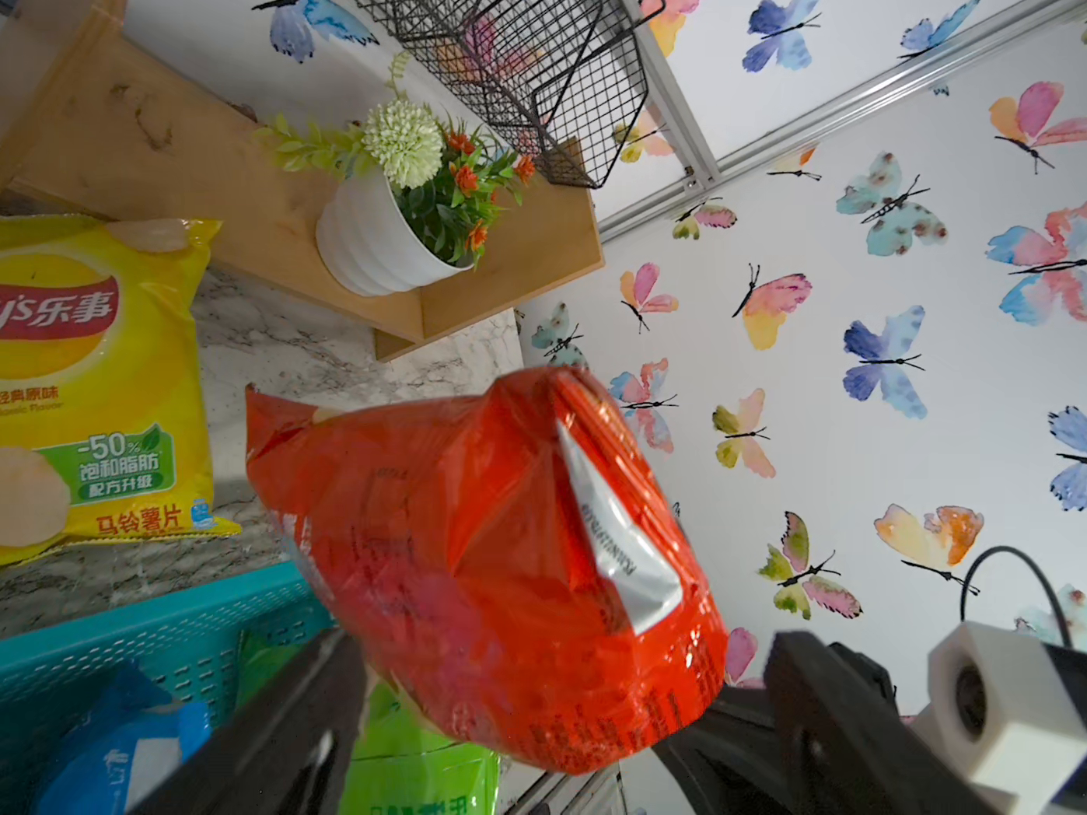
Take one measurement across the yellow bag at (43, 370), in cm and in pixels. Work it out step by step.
Real size ~ 18.5 cm
Endpoints: (41, 554), (45, 216)
Size in pixels = sqrt((45 - 41)**2 + (554 - 216)**2) = 338 px
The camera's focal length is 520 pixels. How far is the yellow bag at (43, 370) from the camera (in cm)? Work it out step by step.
Depth = focal length * real size / size in pixels = 520 * 18.5 / 338 = 28.5 cm
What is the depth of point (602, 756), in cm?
14.5
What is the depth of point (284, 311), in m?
0.533
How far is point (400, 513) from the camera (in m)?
0.149
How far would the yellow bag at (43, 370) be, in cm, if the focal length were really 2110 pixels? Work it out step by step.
Depth = focal length * real size / size in pixels = 2110 * 18.5 / 338 = 115.5 cm
